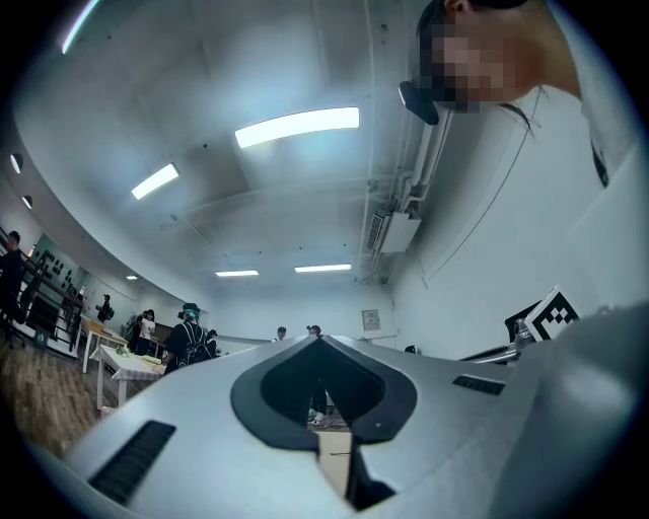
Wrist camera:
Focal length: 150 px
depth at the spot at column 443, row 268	79 in.
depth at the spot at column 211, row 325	168 in.
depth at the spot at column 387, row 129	68 in.
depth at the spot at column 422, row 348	97 in.
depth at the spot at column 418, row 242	107 in.
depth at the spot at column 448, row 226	72 in.
